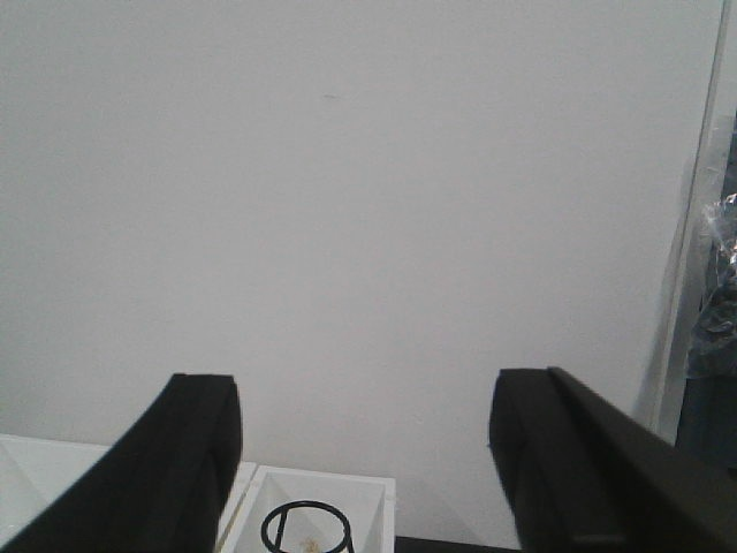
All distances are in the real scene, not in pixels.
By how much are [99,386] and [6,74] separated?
38.7 centimetres

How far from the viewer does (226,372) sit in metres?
0.702

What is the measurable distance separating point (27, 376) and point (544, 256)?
651 millimetres

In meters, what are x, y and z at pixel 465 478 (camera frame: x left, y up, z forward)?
(-0.122, -0.269, 0.704)

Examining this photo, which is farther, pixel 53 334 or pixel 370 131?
pixel 53 334

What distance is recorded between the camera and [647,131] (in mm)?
622

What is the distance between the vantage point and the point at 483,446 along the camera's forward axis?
0.696m

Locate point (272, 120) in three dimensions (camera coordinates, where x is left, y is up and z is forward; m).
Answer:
(0.108, 0.160, 0.648)

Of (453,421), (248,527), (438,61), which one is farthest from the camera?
(453,421)

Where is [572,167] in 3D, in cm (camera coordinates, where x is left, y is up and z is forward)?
(-22.9, 10.4, 63.5)

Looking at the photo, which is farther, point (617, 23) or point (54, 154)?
point (54, 154)

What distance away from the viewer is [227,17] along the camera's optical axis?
24.92 inches

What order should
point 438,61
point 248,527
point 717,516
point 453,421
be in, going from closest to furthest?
point 717,516, point 248,527, point 438,61, point 453,421

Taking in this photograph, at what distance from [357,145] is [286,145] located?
0.082m

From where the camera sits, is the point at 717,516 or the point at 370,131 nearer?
the point at 717,516

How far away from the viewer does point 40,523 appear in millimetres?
71

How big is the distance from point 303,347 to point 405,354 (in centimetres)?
12.4

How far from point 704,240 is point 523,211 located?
18.3 cm

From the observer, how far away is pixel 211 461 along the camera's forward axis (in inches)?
3.65

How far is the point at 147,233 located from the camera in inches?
26.76

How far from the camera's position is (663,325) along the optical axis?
25.70 inches

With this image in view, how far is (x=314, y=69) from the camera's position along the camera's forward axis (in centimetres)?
63.6

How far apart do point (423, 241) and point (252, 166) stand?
0.709 feet
